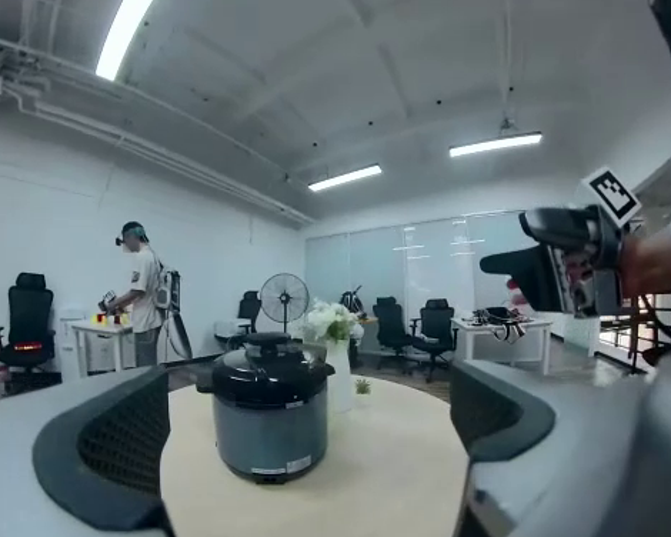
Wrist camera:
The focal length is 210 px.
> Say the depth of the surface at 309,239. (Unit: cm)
Maybe 515.0 cm.
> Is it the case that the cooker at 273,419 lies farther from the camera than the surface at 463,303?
no
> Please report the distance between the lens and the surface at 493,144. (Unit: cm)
It's about 225.4 cm away.
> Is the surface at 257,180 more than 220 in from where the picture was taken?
no
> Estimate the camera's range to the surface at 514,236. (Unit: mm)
The surface at 514,236 sits about 3076 mm away.
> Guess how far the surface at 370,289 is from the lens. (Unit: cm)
The camera is 421.0 cm from the surface at 370,289.
